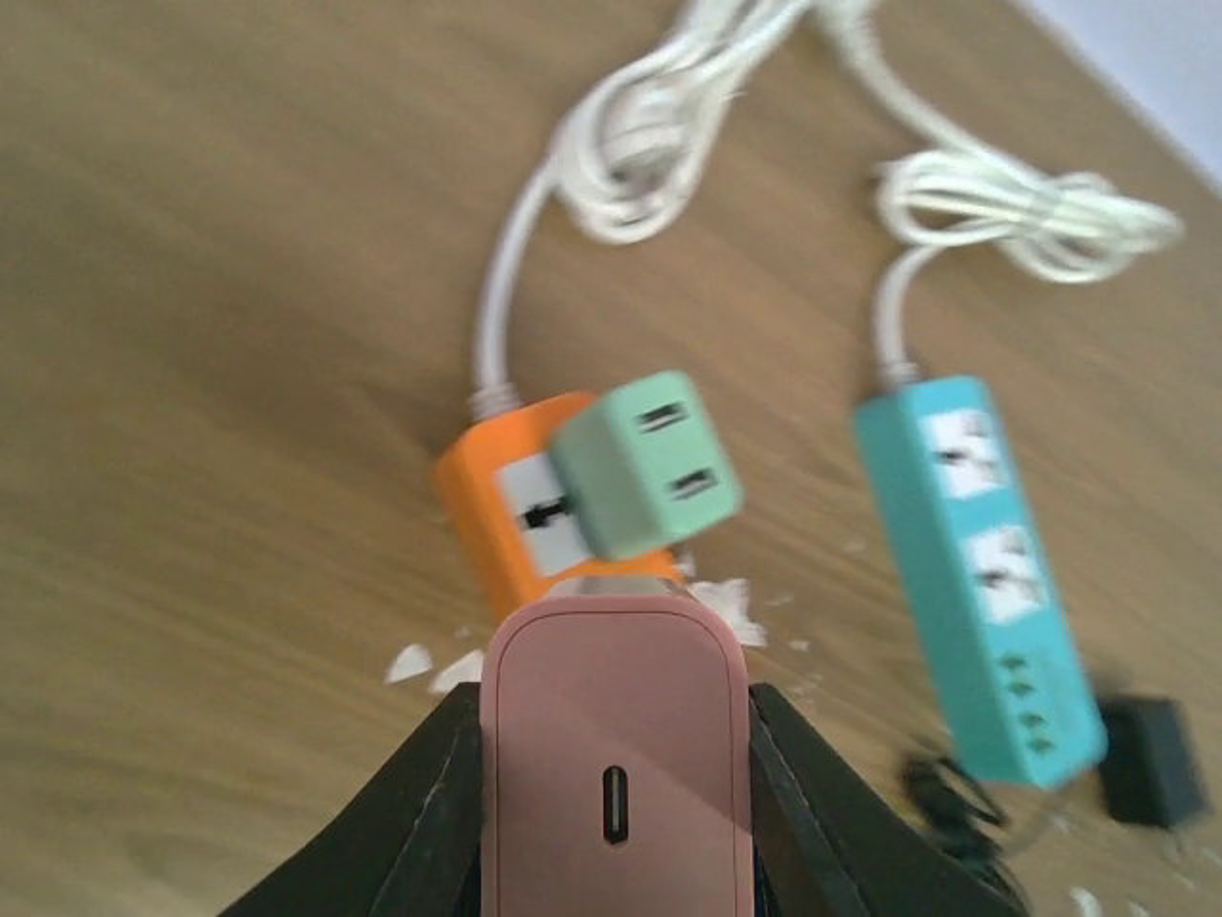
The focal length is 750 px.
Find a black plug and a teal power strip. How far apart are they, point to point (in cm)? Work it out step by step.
Black plug: pixel (1152, 778), depth ≈ 30.9 cm
Teal power strip: pixel (1016, 698), depth ≈ 27.9 cm
Gap across the image ≈ 8.5 cm
Depth gap = 30.9 - 27.9 = 3.0 cm
Total distance = √(gap across the image² + depth gap²) = √(8.5² + 3.0²) = 9.0 cm
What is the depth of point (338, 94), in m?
0.250
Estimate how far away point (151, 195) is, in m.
0.217
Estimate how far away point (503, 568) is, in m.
0.209
